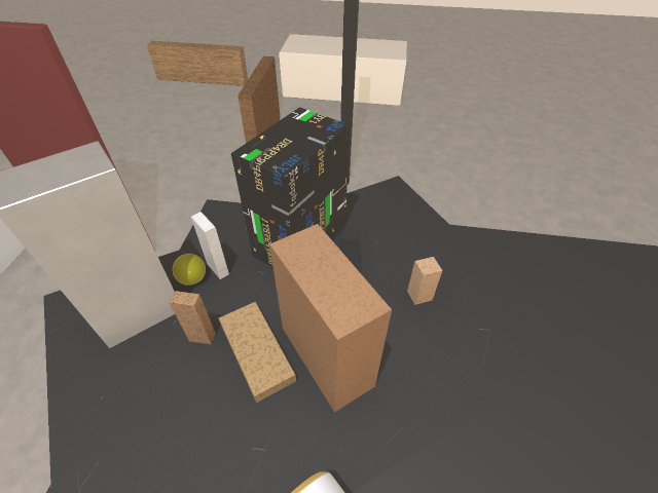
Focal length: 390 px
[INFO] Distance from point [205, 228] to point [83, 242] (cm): 12.9 cm
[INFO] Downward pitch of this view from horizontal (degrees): 47 deg
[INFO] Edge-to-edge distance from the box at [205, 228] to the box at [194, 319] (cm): 7.7 cm
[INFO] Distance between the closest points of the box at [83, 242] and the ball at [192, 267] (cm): 0.9 cm
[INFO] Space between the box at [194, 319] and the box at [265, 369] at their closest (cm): 0.9 cm
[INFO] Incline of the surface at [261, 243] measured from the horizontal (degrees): 90 deg
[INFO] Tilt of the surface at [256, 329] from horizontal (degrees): 0 deg
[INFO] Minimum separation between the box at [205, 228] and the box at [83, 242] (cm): 5.5 cm
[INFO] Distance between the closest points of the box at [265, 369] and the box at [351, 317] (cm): 1.5 cm
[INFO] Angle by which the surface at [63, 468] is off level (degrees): 0 deg
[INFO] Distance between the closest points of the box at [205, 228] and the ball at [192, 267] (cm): 0.7 cm
